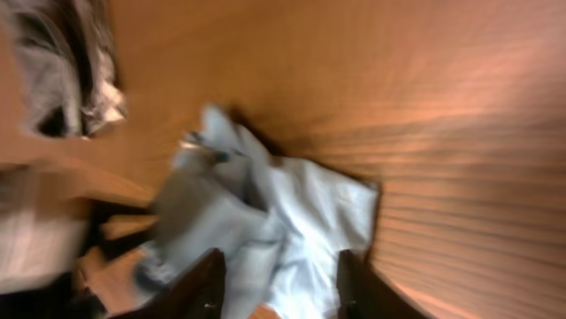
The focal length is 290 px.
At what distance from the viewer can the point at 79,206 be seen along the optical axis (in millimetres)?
186

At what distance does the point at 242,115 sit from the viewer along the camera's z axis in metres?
0.264

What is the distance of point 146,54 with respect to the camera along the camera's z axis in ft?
1.189

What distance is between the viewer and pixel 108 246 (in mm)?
215

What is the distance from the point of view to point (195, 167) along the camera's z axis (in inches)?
9.14

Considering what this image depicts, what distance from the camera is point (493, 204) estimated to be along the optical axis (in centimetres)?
14.9

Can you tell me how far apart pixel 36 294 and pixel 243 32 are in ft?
0.741

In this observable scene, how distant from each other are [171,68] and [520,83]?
1.037 feet

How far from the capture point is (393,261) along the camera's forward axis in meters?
0.193

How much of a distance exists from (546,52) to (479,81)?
0.026 m

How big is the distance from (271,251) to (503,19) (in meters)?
0.194

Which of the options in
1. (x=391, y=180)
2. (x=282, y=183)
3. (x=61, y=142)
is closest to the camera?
(x=391, y=180)

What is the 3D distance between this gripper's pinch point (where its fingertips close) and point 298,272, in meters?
0.132

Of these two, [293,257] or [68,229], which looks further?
[293,257]

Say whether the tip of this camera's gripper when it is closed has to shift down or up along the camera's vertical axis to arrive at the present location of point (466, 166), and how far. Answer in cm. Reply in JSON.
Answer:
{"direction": "up", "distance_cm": 3.1}

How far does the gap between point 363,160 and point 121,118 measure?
0.408 metres

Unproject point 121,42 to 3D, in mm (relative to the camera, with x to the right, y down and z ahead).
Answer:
(-225, -164, 404)

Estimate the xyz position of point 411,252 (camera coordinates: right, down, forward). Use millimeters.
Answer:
(84, 60, 184)

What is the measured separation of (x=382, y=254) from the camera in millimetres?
198

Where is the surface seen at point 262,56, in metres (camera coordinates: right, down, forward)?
(-0.015, -0.083, 0.235)

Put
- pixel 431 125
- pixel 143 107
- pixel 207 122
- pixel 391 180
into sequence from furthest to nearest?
pixel 143 107 > pixel 207 122 > pixel 391 180 > pixel 431 125

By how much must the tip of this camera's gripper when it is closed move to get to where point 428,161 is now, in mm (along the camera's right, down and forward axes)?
(87, -33, 72)

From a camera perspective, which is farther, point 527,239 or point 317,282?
point 317,282

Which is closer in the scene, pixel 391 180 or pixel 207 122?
pixel 391 180

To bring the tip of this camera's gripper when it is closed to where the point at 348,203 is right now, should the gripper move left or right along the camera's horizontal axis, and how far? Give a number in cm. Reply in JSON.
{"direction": "right", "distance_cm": 4.5}

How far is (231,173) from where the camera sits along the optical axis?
227mm

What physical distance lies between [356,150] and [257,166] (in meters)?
0.076
